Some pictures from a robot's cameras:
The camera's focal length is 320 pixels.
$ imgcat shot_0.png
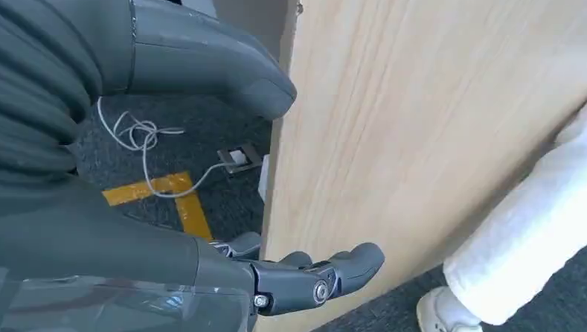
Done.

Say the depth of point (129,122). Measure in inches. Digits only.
42.0
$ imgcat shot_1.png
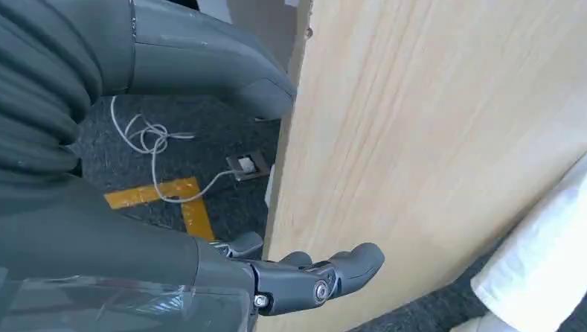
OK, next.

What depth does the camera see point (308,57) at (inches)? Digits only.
7.4
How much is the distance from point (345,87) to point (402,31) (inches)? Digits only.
1.9
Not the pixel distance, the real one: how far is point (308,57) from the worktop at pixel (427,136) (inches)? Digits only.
6.8
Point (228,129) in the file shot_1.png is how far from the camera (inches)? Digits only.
45.4
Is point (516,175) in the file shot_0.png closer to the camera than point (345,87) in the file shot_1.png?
No.
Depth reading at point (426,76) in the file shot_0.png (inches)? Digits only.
11.2
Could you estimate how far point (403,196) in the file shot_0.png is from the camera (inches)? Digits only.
17.4
